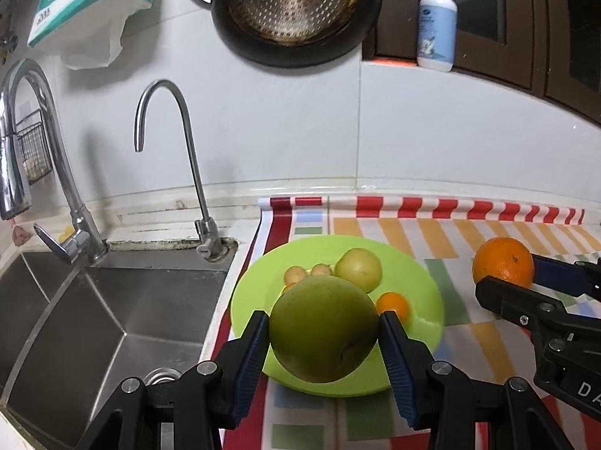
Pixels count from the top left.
Q: From the camera's view, does putting your hand on the left side of the orange at (502,257) and pushing move the orange at (502,257) toward the large green fruit at (322,326)? Answer in JSON.
A: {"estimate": "no"}
Q: If someone named the wrong side of the orange at (502,257) for the large green fruit at (322,326) from the camera's view, which side would the error say: right or left? Answer in JSON.
A: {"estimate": "right"}
Q: In a nearest-first ordering of the soap bottle at (431,52) and the large green fruit at (322,326) by distance from the camera, would placing the large green fruit at (322,326) first be correct or wrong? Answer in JSON.
A: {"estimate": "correct"}
